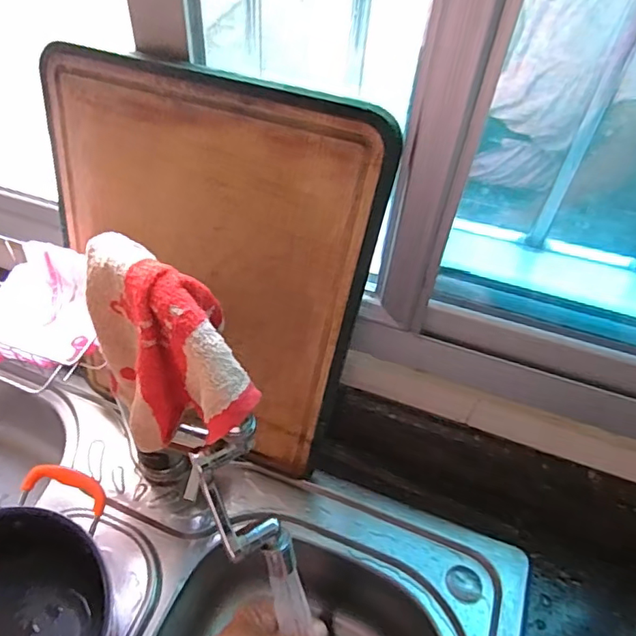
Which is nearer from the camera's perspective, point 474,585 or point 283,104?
point 283,104

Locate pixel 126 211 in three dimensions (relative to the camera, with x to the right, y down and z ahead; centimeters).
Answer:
(-17.4, -9.6, 46.9)

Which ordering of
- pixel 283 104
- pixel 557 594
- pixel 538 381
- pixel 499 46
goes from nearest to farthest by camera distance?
pixel 499 46 < pixel 283 104 < pixel 557 594 < pixel 538 381

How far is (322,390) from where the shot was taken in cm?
51.3

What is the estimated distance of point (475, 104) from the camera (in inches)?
13.78

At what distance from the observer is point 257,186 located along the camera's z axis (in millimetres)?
423

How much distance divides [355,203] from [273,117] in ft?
0.277

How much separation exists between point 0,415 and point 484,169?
88.1 cm

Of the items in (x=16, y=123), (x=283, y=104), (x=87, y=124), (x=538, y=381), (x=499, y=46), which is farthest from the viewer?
(x=16, y=123)

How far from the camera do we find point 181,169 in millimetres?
435

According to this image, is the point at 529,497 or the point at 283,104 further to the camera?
the point at 529,497

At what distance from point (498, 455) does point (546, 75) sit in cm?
55.8

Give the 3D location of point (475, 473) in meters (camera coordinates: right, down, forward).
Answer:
(0.160, 0.162, 0.583)

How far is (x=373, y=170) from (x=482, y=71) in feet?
0.284

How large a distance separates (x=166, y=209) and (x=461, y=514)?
443 millimetres

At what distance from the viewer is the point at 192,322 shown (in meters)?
0.309

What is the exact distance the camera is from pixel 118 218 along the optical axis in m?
0.474

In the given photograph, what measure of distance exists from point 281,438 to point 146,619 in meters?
0.226

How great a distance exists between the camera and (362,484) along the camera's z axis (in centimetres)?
62.5

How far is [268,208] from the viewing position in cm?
43.1

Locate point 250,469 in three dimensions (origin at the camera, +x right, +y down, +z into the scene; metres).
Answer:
(-0.080, 0.174, 0.612)

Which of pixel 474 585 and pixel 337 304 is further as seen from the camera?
pixel 474 585

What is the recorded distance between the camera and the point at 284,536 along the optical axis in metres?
0.384
